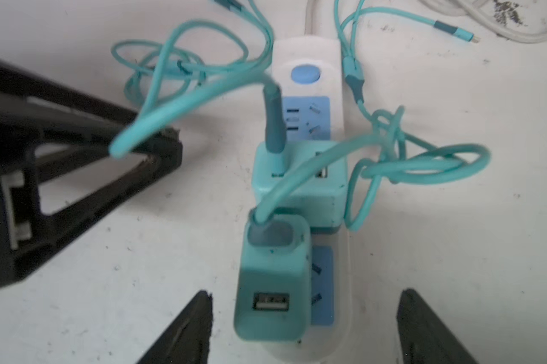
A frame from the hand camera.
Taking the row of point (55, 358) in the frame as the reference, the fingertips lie above it.
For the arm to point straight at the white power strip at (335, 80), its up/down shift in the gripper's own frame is 3.3 cm up.
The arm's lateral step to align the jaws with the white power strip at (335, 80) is 2.2 cm right.
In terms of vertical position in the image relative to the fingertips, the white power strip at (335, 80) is further up.
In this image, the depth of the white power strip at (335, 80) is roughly 19.8 cm.
